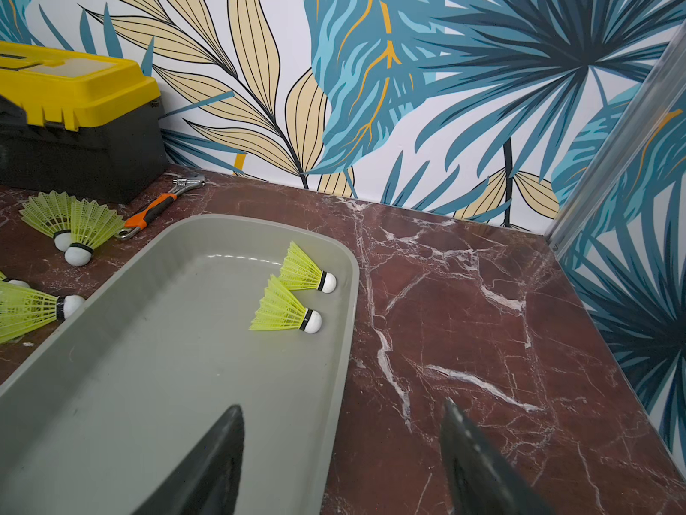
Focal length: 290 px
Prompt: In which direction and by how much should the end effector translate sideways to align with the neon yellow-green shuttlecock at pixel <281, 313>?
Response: Roughly 7.5 centimeters left for the neon yellow-green shuttlecock at pixel <281, 313>.

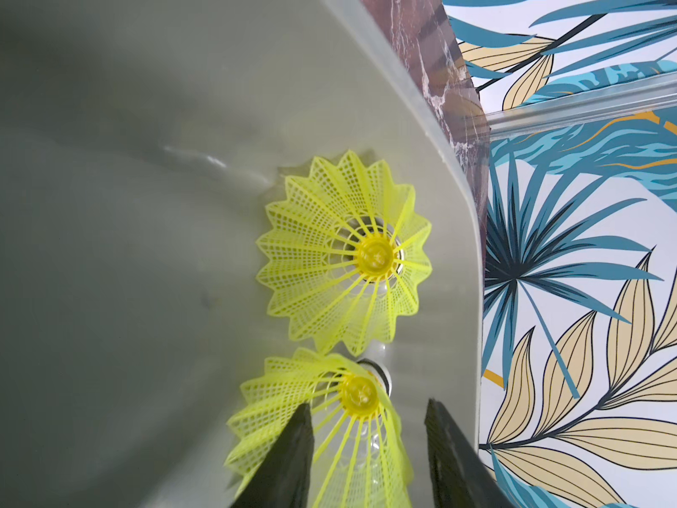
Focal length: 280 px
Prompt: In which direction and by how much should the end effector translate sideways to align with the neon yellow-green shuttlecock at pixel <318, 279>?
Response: Roughly 2.2 centimeters left for the neon yellow-green shuttlecock at pixel <318, 279>.

